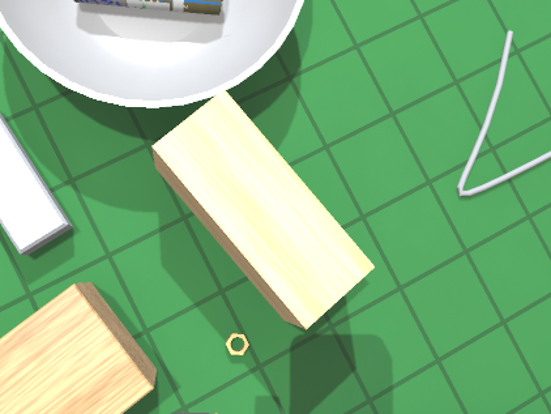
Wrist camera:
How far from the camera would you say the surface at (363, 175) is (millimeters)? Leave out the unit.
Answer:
320
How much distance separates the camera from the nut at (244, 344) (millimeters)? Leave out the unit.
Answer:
296
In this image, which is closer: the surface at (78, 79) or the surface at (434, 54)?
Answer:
surface at (78, 79)
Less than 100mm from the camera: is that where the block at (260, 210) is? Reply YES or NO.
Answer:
NO
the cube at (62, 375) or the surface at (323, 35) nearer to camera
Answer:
cube at (62, 375)
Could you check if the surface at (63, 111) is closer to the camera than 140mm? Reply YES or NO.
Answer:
NO
